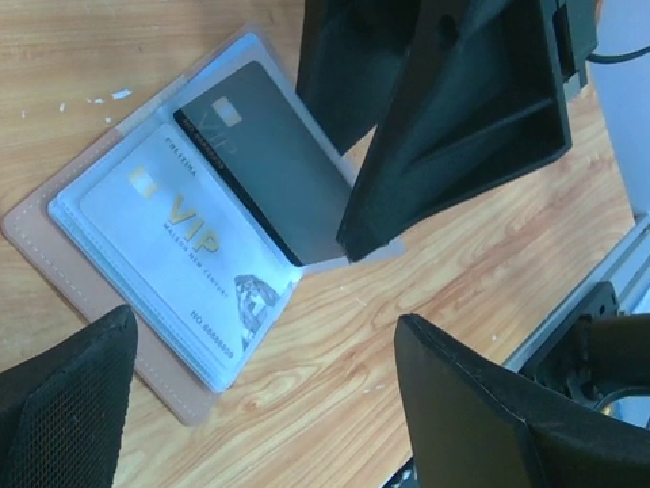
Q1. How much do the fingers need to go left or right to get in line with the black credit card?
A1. 14 millimetres to the left

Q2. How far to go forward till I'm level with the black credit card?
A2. 118 millimetres

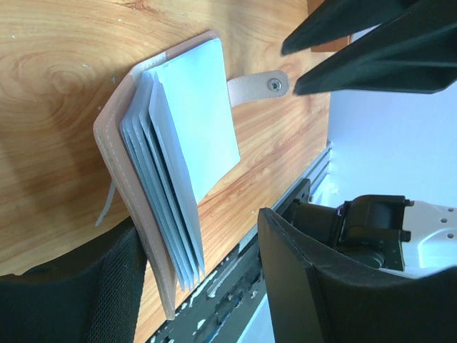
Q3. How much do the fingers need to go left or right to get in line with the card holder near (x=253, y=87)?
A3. 32 millimetres to the right

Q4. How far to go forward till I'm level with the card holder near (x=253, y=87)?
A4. 123 millimetres

